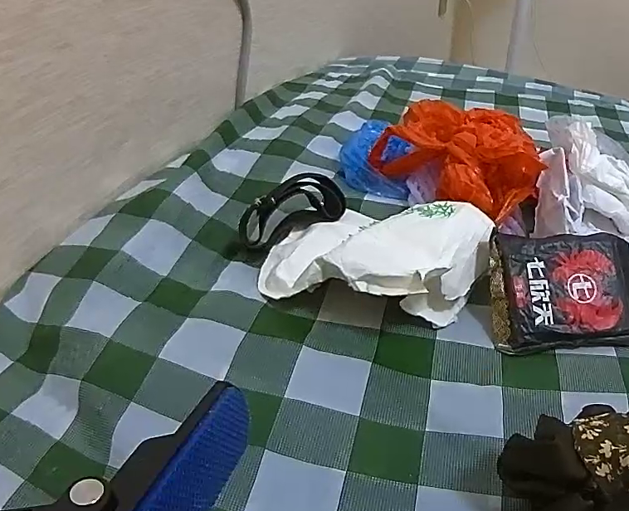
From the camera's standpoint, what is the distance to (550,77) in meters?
1.45

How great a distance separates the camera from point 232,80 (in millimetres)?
457

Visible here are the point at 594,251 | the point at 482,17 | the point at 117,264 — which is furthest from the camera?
the point at 482,17

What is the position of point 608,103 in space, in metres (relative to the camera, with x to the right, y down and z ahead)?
(0.340, -0.184, 0.514)

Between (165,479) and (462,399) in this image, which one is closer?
(165,479)

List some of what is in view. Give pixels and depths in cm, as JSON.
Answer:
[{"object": "black strap", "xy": [289, 215], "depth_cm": 31.5}, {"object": "orange bag", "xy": [463, 153], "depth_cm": 30.9}, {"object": "white bag", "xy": [388, 252], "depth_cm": 24.7}, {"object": "dark floral cloth wad", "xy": [596, 472], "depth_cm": 13.9}, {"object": "green checked table", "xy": [372, 381], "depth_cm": 22.3}]

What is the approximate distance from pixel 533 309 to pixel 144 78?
0.998 feet

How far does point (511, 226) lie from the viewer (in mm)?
284

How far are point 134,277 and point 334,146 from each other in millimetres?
212

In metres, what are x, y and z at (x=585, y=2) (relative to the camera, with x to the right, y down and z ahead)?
(0.788, -0.794, 1.270)

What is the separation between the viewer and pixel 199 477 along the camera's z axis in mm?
89

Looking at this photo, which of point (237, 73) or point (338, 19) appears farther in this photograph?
point (338, 19)

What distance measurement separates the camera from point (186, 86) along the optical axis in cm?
39.7

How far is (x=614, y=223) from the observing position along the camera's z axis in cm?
29.0

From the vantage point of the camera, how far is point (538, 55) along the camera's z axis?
1.43m

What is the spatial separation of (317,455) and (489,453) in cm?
6.9

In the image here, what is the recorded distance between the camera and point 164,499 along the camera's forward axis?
0.251 ft

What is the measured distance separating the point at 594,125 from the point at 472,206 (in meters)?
0.31
